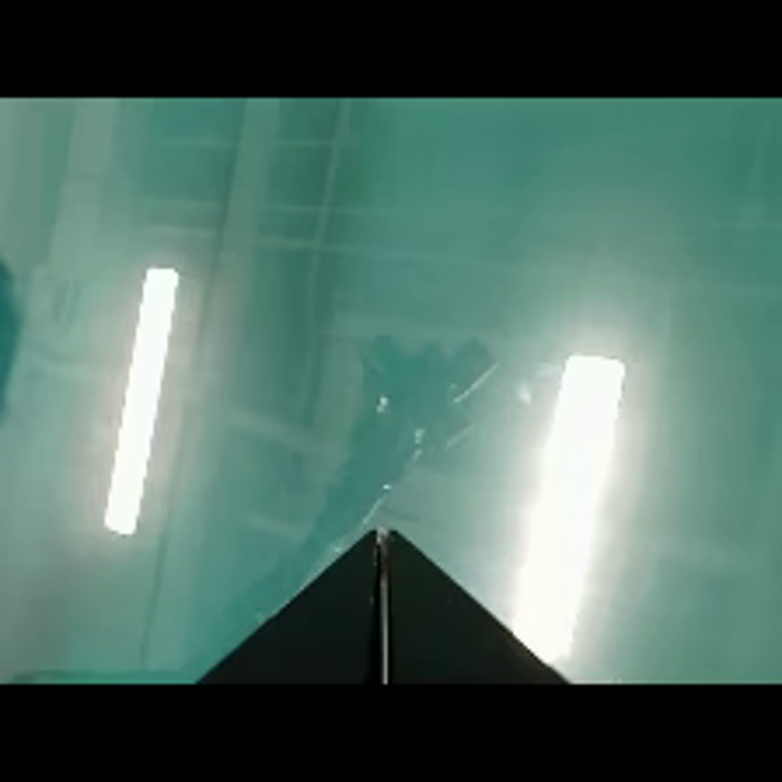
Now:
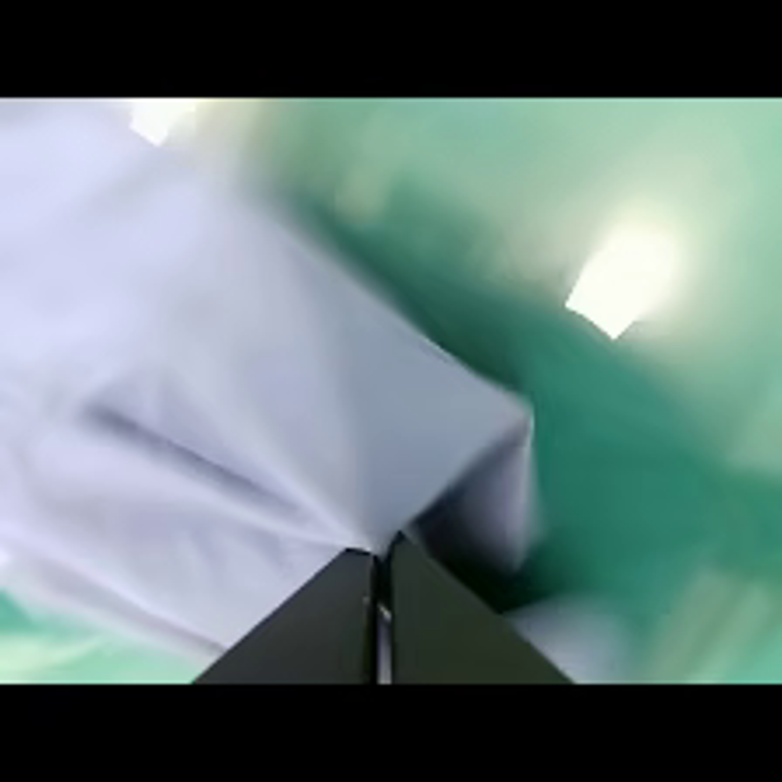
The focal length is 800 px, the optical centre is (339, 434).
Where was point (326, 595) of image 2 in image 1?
on the gripper
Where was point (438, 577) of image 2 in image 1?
on the gripper
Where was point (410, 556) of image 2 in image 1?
on the gripper
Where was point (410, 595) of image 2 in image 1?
on the gripper
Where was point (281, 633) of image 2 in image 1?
on the gripper
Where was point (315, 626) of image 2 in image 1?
on the gripper
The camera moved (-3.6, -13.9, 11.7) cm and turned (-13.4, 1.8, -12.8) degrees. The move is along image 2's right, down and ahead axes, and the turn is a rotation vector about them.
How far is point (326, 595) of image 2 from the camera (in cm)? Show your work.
In image 1: it moves with the camera, so can't triangulate
Estimated depth ≈ 13.2 cm
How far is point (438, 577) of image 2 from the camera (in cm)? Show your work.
In image 1: it moves with the camera, so can't triangulate
Estimated depth ≈ 13.9 cm
